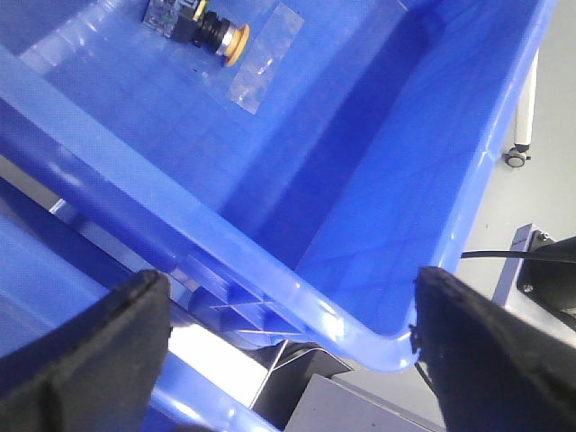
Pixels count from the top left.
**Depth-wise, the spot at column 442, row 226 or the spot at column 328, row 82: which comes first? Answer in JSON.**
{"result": "spot at column 442, row 226"}

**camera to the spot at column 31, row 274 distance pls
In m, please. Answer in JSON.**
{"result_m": 0.147}

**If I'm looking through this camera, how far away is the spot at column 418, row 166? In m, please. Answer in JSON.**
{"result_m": 0.314}

